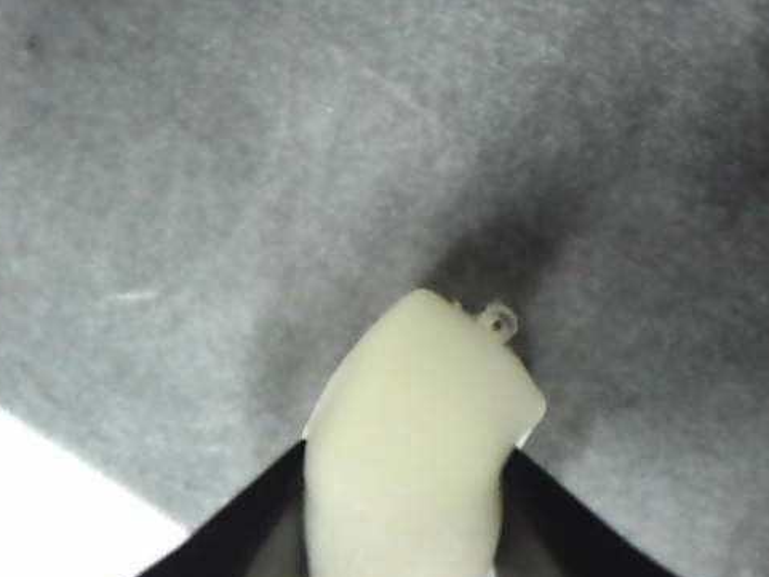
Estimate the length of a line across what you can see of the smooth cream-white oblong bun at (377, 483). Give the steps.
Real size ≈ 2.9 cm
Edges: (306, 459), (499, 526)
Size in pixels = √((499 - 306)² + (526 - 459)²) = 204 px
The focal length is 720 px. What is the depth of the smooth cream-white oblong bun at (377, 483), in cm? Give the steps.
Depth = focal length · real size / size in pixels = 720 · 2.9 / 204 = 10.2 cm
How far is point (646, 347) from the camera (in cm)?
12.7
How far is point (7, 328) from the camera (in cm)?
15.2
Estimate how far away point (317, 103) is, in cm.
12.7
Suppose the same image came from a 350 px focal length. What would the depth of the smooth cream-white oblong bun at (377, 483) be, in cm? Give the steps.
Depth = focal length · real size / size in pixels = 350 · 2.9 / 204 = 5.0 cm
